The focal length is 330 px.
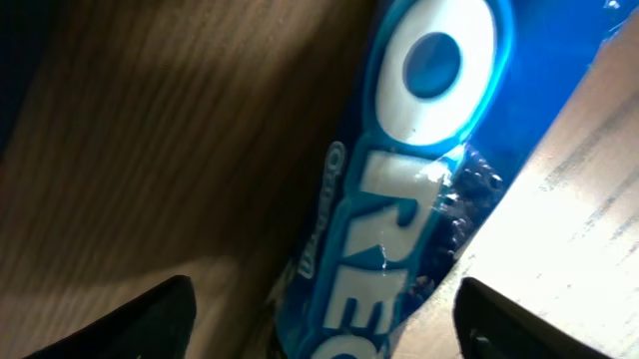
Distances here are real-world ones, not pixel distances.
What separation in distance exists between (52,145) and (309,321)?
0.096m

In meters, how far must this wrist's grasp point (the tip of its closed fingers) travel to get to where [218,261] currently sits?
0.038

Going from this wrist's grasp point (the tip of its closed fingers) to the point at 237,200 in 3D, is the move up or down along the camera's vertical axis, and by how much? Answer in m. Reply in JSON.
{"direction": "up", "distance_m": 0.027}

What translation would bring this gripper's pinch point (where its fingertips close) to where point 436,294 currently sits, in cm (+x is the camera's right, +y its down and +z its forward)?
(4.1, 0.7, 1.8)

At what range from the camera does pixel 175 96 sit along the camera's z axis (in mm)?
95

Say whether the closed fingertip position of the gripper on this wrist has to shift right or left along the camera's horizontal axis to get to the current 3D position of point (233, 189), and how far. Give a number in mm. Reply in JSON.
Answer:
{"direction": "left", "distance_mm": 27}

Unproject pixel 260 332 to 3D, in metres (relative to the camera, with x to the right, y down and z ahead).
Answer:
(-0.023, 0.056, 0.117)

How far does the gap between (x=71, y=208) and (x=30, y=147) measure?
2.2 cm

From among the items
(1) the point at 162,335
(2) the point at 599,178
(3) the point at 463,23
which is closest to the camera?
(3) the point at 463,23

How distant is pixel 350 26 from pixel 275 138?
0.126ft

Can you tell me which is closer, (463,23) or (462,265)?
(463,23)

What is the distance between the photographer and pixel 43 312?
115 mm

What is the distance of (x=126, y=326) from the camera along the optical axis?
6.7cm

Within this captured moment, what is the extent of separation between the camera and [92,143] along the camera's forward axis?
9.8 centimetres

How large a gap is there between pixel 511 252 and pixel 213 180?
0.334ft

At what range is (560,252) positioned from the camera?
10.9 centimetres

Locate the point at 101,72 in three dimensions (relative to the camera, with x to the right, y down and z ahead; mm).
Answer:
(-64, -31, 93)

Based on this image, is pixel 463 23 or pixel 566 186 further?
pixel 566 186

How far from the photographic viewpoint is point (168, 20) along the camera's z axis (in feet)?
0.293

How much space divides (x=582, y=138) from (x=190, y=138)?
0.396 ft

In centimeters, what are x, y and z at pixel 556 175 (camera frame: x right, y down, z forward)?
(7.4, -0.2, 10.2)

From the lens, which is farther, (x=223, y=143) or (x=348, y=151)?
(x=223, y=143)

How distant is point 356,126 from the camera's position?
0.061 metres

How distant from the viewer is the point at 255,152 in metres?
0.099

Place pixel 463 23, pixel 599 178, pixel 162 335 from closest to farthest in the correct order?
pixel 463 23
pixel 162 335
pixel 599 178

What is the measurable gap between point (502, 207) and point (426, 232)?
0.202 ft

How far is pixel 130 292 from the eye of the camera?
113 mm
